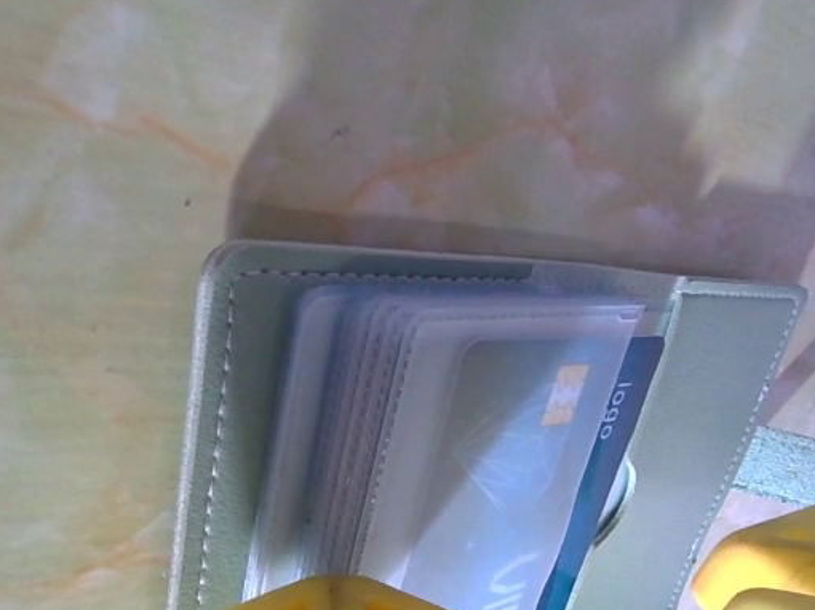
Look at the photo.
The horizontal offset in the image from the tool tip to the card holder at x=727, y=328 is 8.7cm right.
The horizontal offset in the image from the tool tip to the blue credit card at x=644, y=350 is 5.9cm right.
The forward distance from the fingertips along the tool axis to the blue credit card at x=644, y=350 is 3.9cm.
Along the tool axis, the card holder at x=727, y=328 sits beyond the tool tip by 6.0cm.
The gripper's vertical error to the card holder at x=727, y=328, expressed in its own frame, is 1.4cm up.
